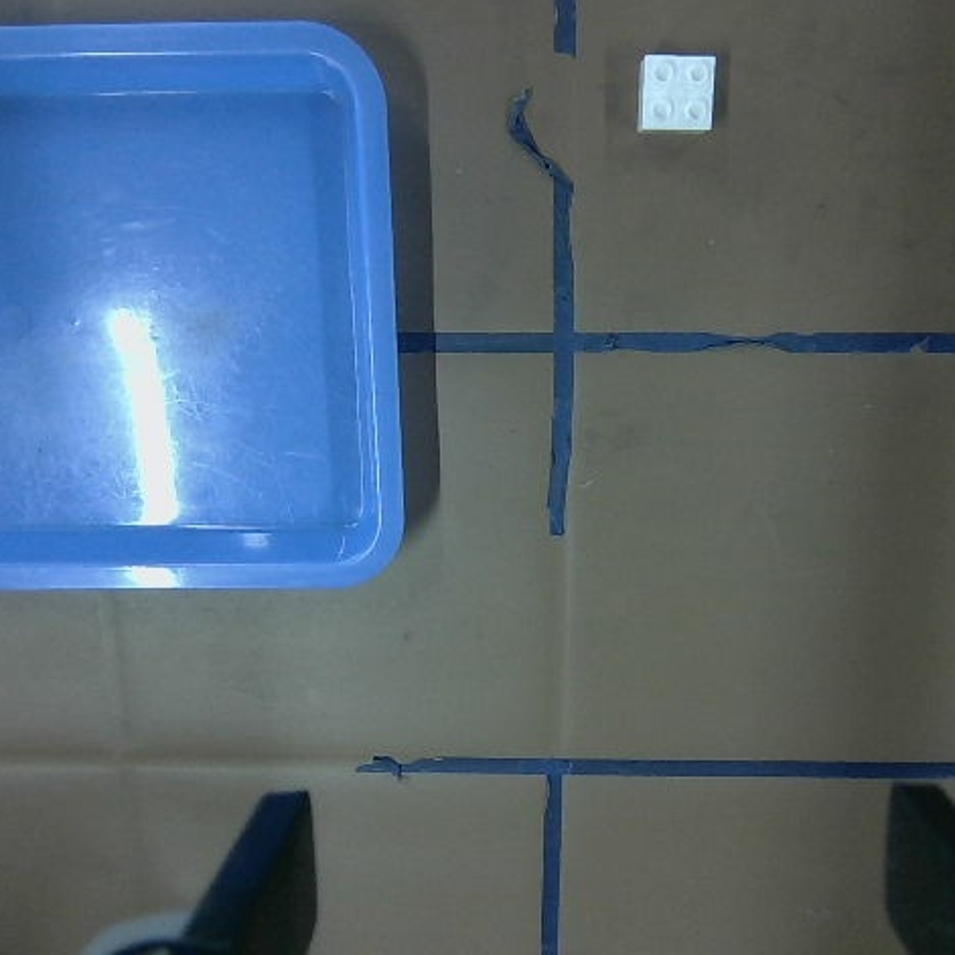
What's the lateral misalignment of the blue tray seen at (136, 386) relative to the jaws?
That's 21.1 cm left.
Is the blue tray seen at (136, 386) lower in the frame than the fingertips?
No.
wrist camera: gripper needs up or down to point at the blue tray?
Should be up.
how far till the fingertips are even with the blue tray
Estimated 33.0 cm.
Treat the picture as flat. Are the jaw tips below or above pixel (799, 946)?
In the picture, the jaw tips are above pixel (799, 946).
